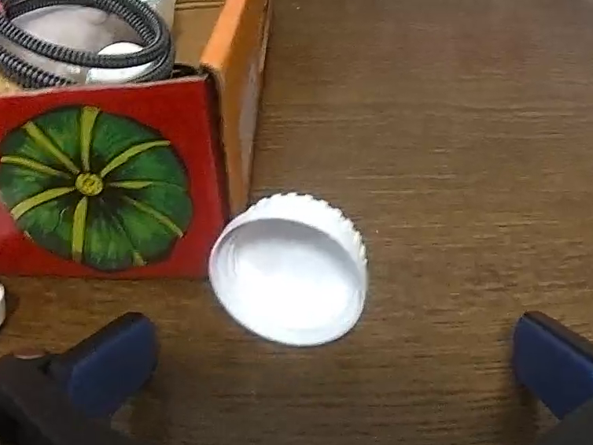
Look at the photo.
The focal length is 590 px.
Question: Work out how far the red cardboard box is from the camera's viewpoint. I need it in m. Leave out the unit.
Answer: 0.149

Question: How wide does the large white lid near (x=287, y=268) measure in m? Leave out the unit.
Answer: 0.040

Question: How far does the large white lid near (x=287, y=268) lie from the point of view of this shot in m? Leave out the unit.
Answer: 0.150

